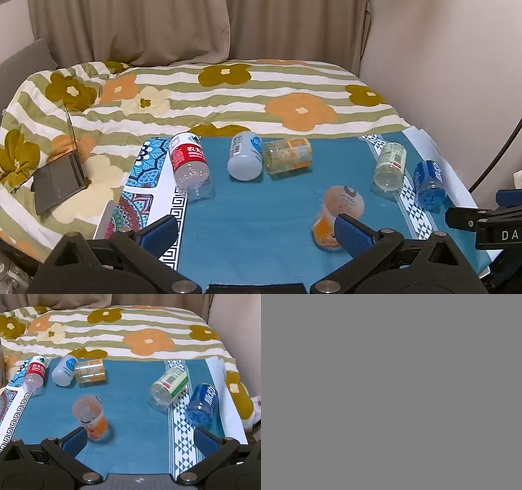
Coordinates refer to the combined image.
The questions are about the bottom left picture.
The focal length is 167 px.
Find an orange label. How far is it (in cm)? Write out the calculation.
Position in the image: (90, 373)
Opposite edges: (89, 360), (91, 383)
Size in pixels = sqrt((91 - 89)**2 + (383 - 360)**2) = 23 px
Actual size ~ 6.0 cm
Depth = focal length * actual size / size in pixels = 167 * 6.0 / 23 = 43.6 cm
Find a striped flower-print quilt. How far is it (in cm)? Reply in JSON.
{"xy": [114, 328], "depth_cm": 98.1}
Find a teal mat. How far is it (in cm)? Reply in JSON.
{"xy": [132, 430], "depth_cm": 34.7}
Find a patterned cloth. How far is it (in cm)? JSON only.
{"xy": [6, 412], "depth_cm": 35.5}
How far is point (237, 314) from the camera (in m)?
0.876
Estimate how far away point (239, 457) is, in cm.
7.6
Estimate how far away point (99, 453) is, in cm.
31.0
